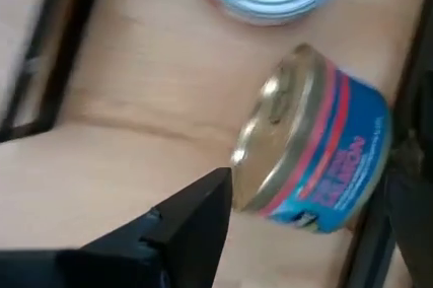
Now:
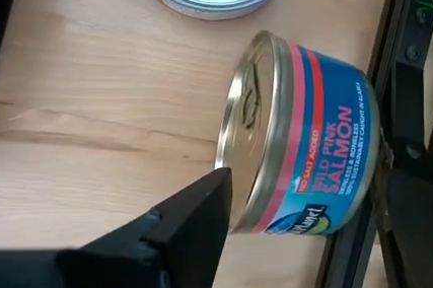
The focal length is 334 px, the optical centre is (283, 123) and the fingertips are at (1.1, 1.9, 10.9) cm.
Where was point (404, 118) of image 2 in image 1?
out of view
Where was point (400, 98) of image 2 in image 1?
[430, 102]
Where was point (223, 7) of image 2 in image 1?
[273, 15]
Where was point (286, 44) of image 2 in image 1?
[323, 58]
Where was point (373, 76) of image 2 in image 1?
[406, 79]
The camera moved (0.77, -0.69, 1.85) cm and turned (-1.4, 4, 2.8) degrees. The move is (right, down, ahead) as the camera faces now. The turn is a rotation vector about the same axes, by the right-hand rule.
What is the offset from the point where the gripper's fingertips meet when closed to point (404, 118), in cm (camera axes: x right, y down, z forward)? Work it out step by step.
Match in image 1: out of view, so can't triangulate
Depth by eye ≈ 16.8 cm
Right of the camera = (x − centre x) × depth ÷ focal length = (404 − 283) × 16.8 ÷ 334 = 6.1 cm
Down from the camera = (y − centre y) × depth ÷ focal length = (118 − 123) × 16.8 ÷ 334 = -0.3 cm
Offset = (right, down, depth) − fingertips = (6.1, -0.3, 16.8) − (1.1, 1.9, 10.9) = (5.0, -2.2, 5.9) cm
Would closing now pinch that exact spot? no
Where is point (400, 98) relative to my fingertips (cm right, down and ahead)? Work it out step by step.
Match in image 1: (430, 102)
Lens distortion: small
With the camera's turn undone = (430, 102) rotated by (1.4, -4, -2.8) degrees = (402, 88)
Shift in y = 88 − 98 = -10 px
Pixels from centre = 88 − 123 = -35 px
Depth = (focal length × move down − pixels from centre × move ahead) ÷ shift = (334 × (-0.69) − (-35) × 1.85) ÷ (-10) = (-230.46 − (-64.75)) ÷ (-10) = -165.71 ÷ (-10) = 16.6 cm
Right of the camera = (x − centre x) × depth ÷ focal length = (400 − 283) × 16.6 ÷ 334 = 5.8 cm
Down from the camera = (y − centre y) × depth ÷ focal length = (98 − 123) × 16.6 ÷ 334 = -1.2 cm
Offset = (right, down, depth) − fingertips = (5.8, -1.2, 16.6) − (1.1, 1.9, 10.9) = (4.7, -3.1, 5.7) cm
Would closing now pinch that exact spot? no
